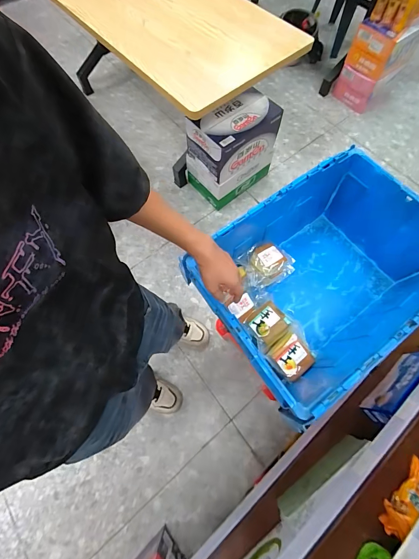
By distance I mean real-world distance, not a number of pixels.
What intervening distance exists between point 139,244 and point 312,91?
1.746 metres

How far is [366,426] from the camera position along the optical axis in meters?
1.113

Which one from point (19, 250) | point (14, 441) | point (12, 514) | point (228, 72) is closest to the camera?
point (19, 250)

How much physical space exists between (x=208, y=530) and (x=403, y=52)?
2.621 metres

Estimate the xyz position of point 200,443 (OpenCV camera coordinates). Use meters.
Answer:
(-0.038, 0.613, 1.283)

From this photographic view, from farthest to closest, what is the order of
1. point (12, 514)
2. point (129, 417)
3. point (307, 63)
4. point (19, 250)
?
point (307, 63) → point (12, 514) → point (129, 417) → point (19, 250)

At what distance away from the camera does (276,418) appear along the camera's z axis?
1.286 m

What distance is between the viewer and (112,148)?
11.87 inches

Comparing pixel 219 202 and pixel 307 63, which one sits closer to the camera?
pixel 219 202

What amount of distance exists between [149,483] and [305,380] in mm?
823

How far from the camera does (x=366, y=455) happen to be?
34.98 inches

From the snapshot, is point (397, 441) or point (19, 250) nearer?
point (19, 250)

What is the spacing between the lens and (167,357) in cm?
137.4

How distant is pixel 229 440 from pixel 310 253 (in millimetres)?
803

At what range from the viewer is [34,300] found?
0.846 ft

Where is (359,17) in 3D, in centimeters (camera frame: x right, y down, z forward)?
(106.6, -187.3, 176.6)

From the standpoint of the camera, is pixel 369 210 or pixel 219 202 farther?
pixel 219 202

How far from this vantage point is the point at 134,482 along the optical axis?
1242 mm

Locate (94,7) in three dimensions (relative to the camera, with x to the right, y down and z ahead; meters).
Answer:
(-0.511, -1.212, 1.078)

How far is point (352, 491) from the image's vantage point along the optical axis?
0.850 m

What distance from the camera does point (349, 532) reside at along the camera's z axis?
864 millimetres

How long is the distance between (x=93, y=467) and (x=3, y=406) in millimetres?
1164

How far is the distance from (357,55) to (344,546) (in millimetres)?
2299
